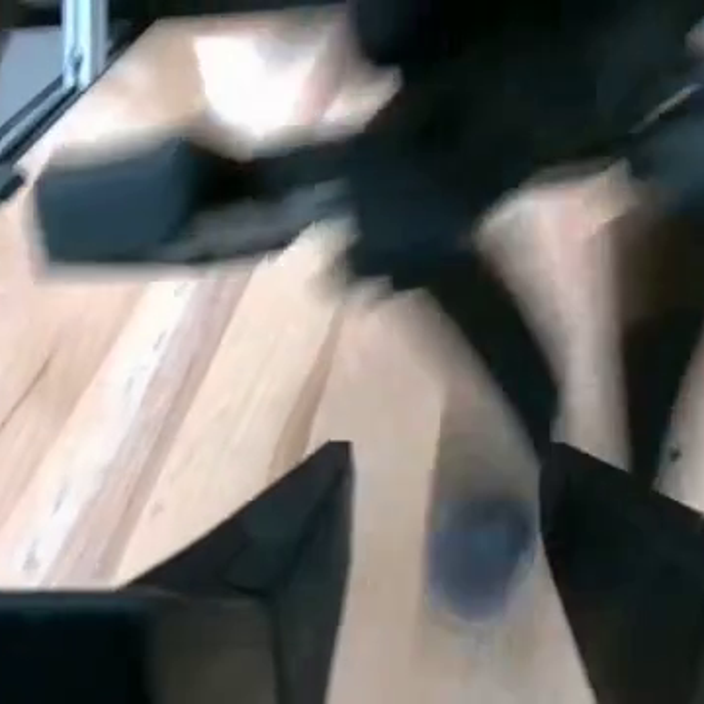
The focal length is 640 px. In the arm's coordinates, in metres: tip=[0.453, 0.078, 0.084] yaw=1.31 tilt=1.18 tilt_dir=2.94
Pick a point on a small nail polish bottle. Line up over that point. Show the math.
Small nail polish bottle: pixel (482, 554)
Going straight down, the gripper lands at: (468, 645)
Offset right in the picture ≈ 0.006 m
Offset up in the picture ≈ 0.024 m
Picture right, in the arm's axes = (cos(yaw), sin(yaw)) = (cos(1.31), sin(1.31)) = (0.258, 0.966)
Picture up, in the arm's axes = (-sin(yaw), cos(yaw)) = (-0.966, 0.258)
Move = offset right × picture right + offset up × picture up = 0.006 × (0.258, 0.966) + 0.024 × (-0.966, 0.258) = (-0.022, 0.012) m
New position = tip + move = (0.453, 0.078) + (-0.022, 0.012) = (0.431, 0.090) m
Length of the move = √((-0.022)² + 0.012²) = 0.025 m
Lined up before the move (within 0.02 m)? 0.025 ≥ 0.02, so no
